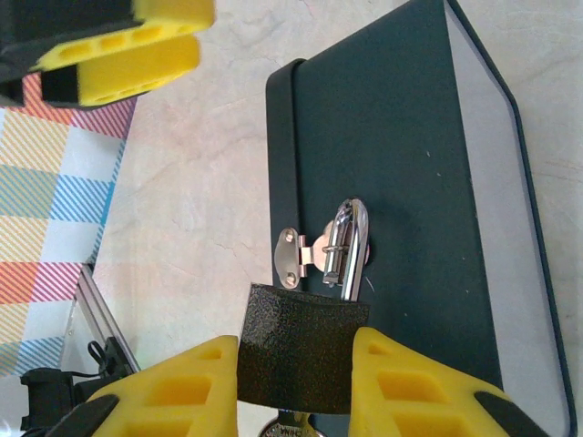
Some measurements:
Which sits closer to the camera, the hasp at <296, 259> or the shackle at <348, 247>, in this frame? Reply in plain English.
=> The shackle is closest.
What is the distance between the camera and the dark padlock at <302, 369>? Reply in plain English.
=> Looks like 85 millimetres.
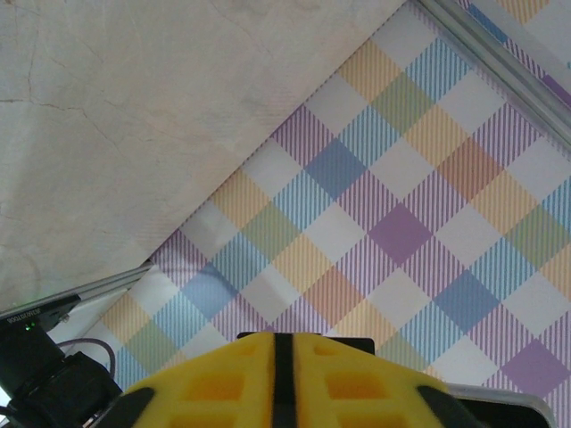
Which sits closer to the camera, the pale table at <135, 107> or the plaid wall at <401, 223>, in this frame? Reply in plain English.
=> The pale table is closest.
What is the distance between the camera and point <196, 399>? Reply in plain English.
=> Looks like 63 millimetres.
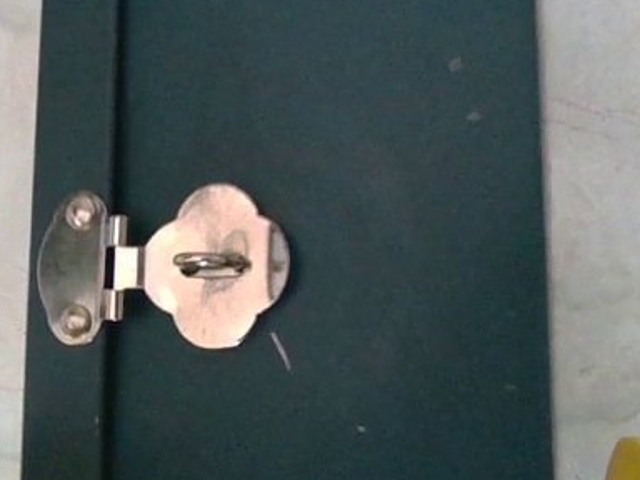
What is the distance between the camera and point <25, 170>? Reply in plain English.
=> Looks like 266 millimetres.
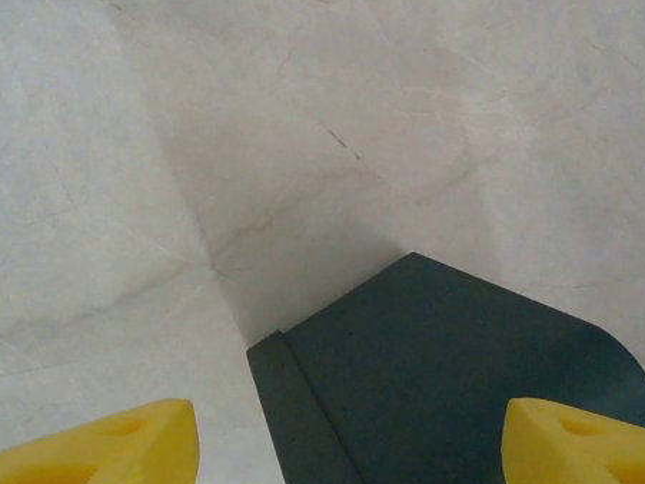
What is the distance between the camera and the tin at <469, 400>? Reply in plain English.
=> Looks like 128 millimetres.
